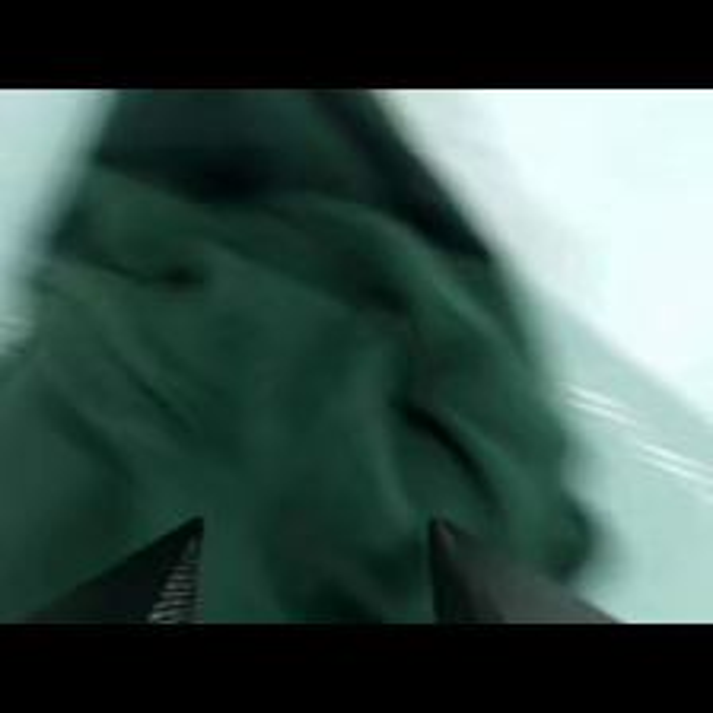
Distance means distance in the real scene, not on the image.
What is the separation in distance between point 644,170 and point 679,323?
0.05 meters

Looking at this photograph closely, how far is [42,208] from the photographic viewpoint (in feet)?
0.93

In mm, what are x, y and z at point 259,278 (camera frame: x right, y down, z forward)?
(-18, -42, 258)

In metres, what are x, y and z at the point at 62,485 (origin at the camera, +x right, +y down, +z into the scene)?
(-0.092, 0.033, 0.271)

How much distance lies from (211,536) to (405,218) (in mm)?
133

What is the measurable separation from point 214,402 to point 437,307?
0.09m

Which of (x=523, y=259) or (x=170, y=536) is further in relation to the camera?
(x=523, y=259)

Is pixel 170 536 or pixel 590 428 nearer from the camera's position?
pixel 170 536

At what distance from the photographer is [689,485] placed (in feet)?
0.85

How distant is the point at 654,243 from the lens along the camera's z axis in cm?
24.7

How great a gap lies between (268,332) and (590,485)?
0.421 ft

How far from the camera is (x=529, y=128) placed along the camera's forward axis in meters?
0.25

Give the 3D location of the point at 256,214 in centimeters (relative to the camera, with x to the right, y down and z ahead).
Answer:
(-1.9, -6.5, 26.2)

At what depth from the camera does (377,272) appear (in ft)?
0.84

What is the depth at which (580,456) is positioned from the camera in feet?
0.86

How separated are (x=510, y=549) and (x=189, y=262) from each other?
0.500 ft

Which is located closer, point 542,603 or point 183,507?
point 542,603

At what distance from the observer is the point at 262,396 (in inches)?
10.15

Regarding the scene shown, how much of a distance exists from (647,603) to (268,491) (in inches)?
5.71

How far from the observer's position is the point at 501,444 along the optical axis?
258 millimetres

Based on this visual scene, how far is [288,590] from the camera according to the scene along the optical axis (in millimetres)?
263
